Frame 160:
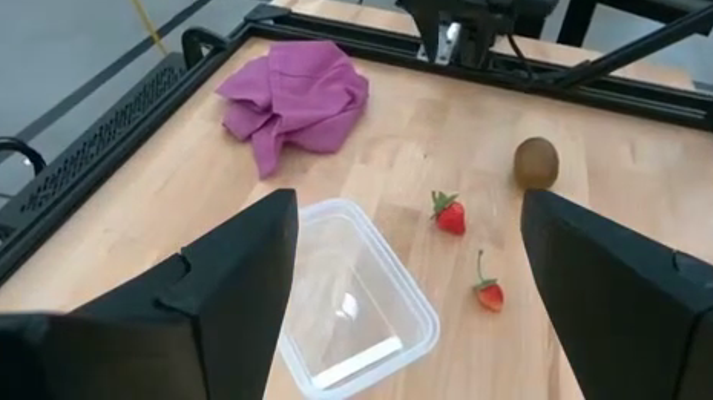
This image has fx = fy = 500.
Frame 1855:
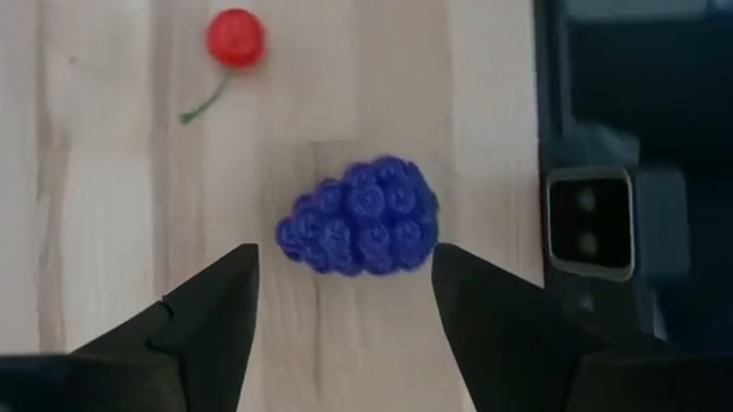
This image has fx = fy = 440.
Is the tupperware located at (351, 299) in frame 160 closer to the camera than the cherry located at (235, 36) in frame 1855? no
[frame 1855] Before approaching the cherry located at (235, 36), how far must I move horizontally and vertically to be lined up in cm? 4.1 cm left / 5.3 cm up
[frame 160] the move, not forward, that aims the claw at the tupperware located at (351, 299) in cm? 2.7 cm left / 25.2 cm down
